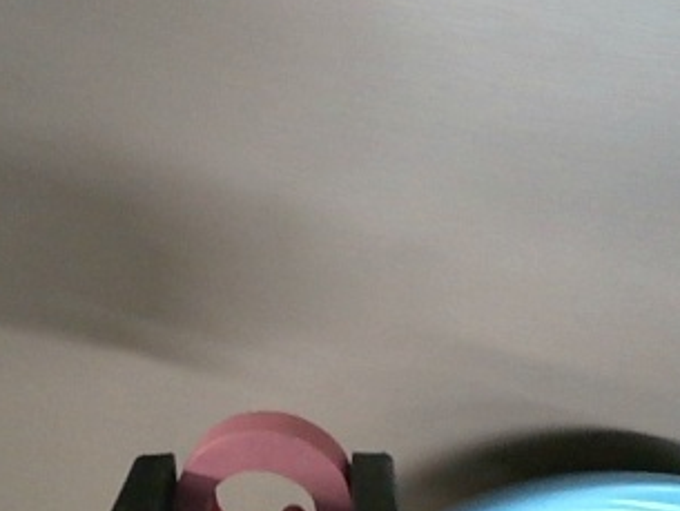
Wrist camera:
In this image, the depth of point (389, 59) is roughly 213 millimeters.
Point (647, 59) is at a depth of 219 millimeters.
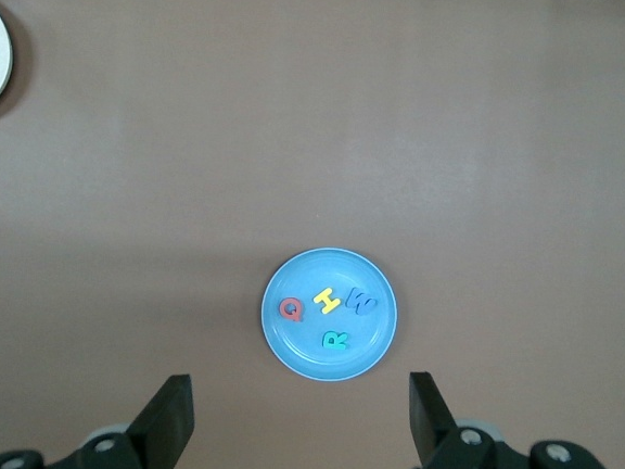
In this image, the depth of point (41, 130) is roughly 654 millimeters.
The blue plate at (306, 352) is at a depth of 636 millimeters.
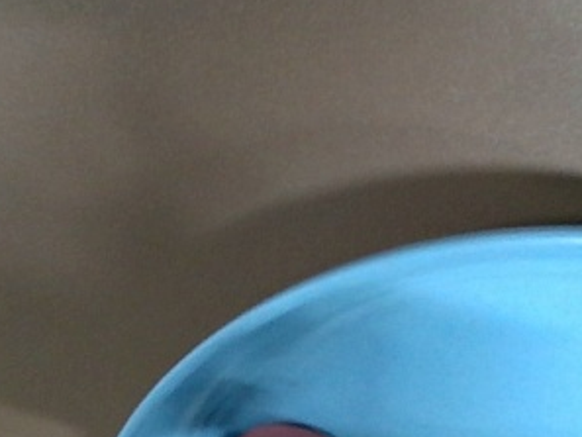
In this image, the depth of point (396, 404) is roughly 164 millimeters.
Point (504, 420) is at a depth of 162 millimeters.
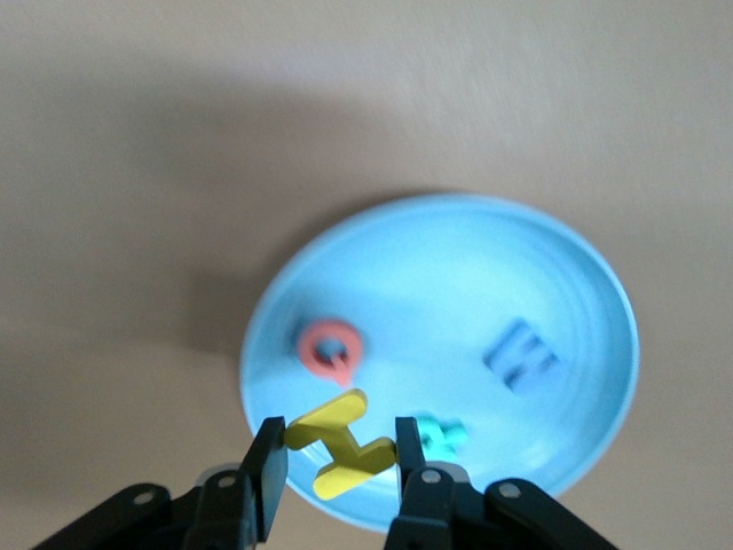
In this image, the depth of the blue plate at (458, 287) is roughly 223 millimeters.
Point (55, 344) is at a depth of 229 millimeters.
